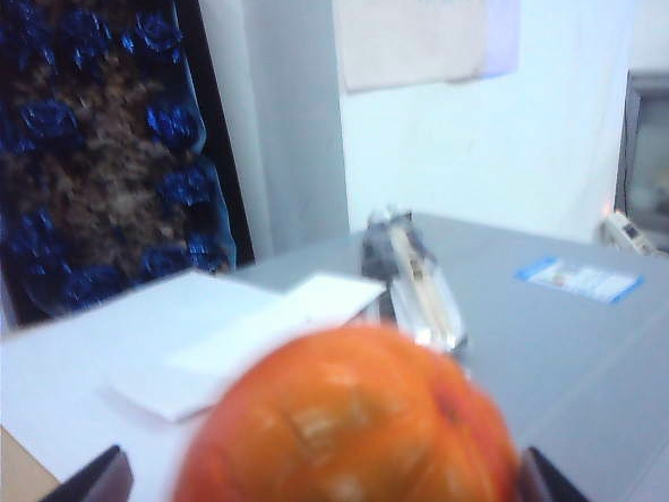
Going 300 mm along the direction the fingers point: short of the blue-edged sticker at (590, 281) still? Return a boolean.
false
The blue-edged sticker at (590, 281): left or right of the hand? Tell me briefly.
Confirmed: right.
